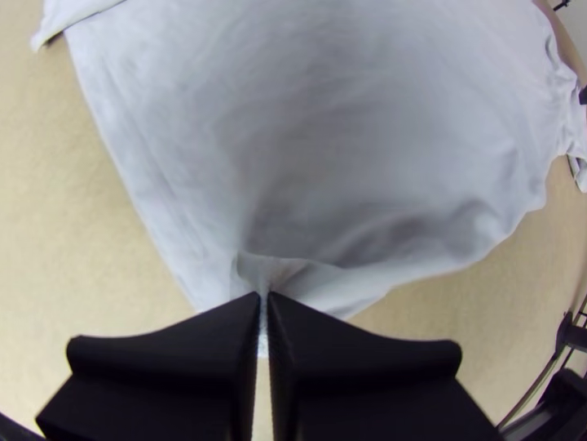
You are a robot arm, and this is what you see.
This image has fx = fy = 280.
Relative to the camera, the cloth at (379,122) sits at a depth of 15.8 centimetres.
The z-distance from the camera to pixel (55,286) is 11.8 centimetres.
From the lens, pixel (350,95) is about 15.6 centimetres away.
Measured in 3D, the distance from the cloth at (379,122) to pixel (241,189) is 9.2 centimetres.
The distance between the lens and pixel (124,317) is 12.7 centimetres.
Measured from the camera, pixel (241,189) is 14.2 centimetres away.
